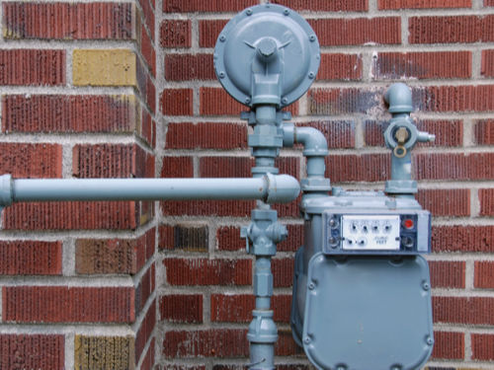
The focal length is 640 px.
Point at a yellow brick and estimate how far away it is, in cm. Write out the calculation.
Pixel: (104, 67)
Endpoints: (72, 67), (135, 68)
Apparent size = √((135 − 72)² + (68 − 67)²) = 63 px
Actual size ≈ 10.1 cm
Distance = focal length × actual size / apparent size = 640 × 10.1 / 63 = 102.6 cm
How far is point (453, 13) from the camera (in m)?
1.193
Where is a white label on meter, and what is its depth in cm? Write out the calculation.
Pixel: (370, 233)
Endpoints: (341, 232), (399, 233)
Apparent size = √((399 − 341)² + (233 − 232)²) = 58 px
Actual size ≈ 8.8 cm
Distance = focal length × actual size / apparent size = 640 × 8.8 / 58 = 97.1 cm
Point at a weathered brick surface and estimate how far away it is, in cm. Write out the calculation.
Pixel: (67, 304)
Endpoints: (2, 303), (133, 305)
Apparent size = √((133 − 2)² + (305 − 303)²) = 131 px
Actual size ≈ 20.8 cm
Distance = focal length × actual size / apparent size = 640 × 20.8 / 131 = 101.6 cm
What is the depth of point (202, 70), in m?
1.213
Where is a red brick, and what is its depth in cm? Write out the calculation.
Pixel: (427, 125)
Endpoints: (364, 134), (462, 132)
Apparent size = √((462 − 364)² + (134 − 132)²) = 98 px
Actual size ≈ 18.5 cm
Distance = focal length × actual size / apparent size = 640 × 18.5 / 98 = 120.8 cm
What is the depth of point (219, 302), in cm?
120.8
